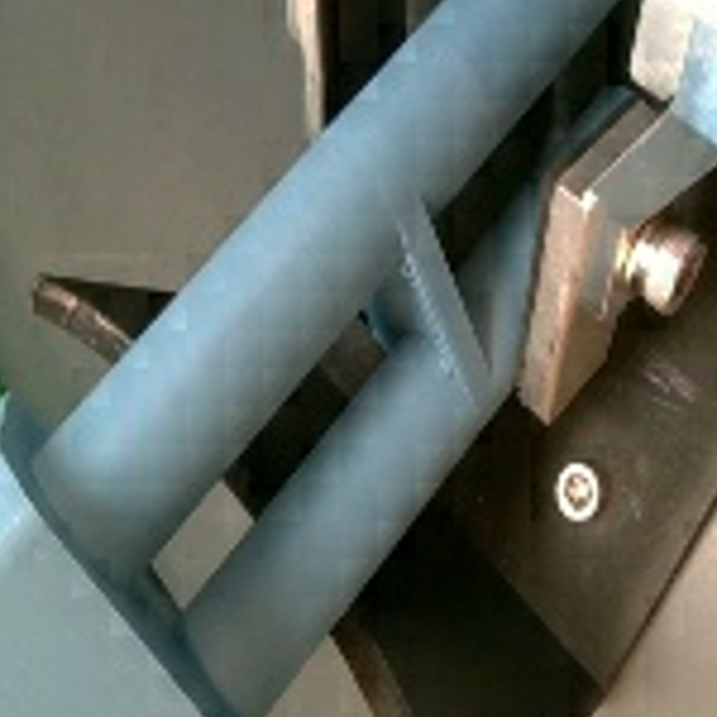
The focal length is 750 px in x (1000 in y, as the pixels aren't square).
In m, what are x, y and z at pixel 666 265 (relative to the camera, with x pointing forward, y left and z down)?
(0.110, -0.046, -0.010)

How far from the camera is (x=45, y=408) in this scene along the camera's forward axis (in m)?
0.29

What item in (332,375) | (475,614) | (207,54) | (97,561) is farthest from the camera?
(207,54)

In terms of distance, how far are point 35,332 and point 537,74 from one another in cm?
22.9

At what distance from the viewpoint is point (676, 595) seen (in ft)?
0.51

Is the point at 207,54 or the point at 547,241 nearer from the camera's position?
the point at 547,241

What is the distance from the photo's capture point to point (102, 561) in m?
0.10

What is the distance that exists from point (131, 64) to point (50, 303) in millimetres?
123

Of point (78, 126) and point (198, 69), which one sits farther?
point (78, 126)

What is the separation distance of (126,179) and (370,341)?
117 millimetres

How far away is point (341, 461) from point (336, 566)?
0.044 ft

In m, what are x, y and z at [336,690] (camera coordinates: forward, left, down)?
(0.208, 0.006, 0.070)

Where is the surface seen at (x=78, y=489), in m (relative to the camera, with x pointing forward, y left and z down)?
(0.102, 0.038, 0.013)

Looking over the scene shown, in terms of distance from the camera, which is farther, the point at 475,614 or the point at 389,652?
the point at 475,614

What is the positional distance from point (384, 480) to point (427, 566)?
0.04 m

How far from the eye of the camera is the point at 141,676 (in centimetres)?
9.7

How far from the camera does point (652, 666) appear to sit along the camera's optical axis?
157mm

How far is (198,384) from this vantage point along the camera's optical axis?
0.11 meters

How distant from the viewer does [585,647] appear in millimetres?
158

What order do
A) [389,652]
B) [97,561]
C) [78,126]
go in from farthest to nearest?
[78,126] → [389,652] → [97,561]

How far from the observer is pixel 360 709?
20.2cm

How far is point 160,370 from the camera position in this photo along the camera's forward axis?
0.11 meters
